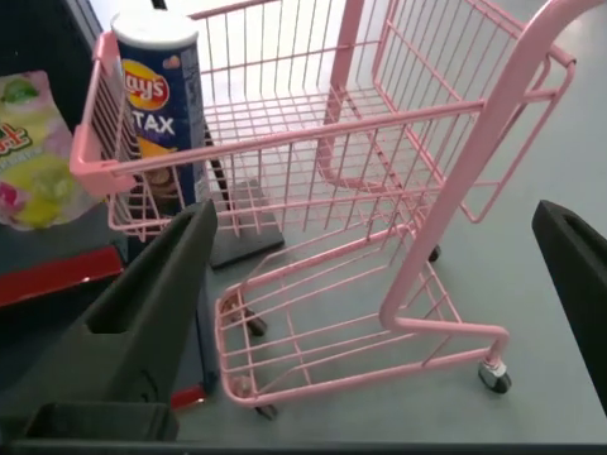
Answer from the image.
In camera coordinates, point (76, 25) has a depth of 26.2 inches.
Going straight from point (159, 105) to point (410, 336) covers 32.8 inches.
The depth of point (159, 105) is 15.3 inches.
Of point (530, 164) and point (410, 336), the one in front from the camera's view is point (410, 336).
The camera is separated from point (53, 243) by 24.2 inches.
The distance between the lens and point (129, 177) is 15.2 inches.
